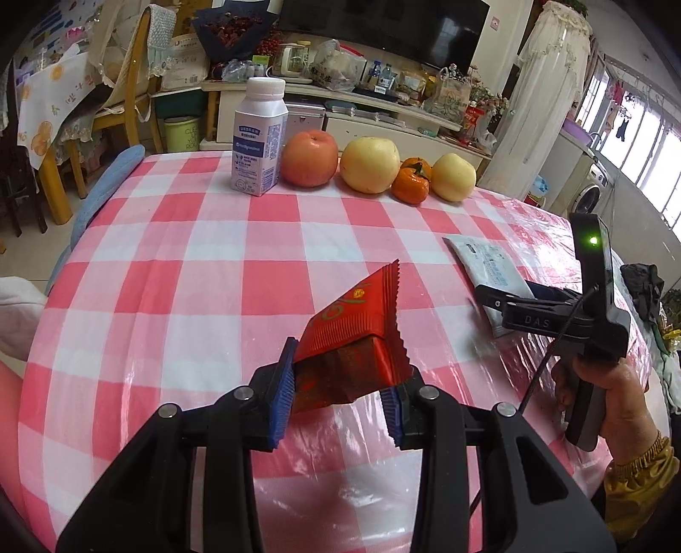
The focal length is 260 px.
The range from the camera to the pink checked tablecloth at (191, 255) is 206mm.
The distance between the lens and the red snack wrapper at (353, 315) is 93mm.
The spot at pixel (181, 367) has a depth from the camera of 142mm.
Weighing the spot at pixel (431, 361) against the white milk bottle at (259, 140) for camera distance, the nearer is the spot at pixel (431, 361).
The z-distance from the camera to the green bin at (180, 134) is 1055mm.
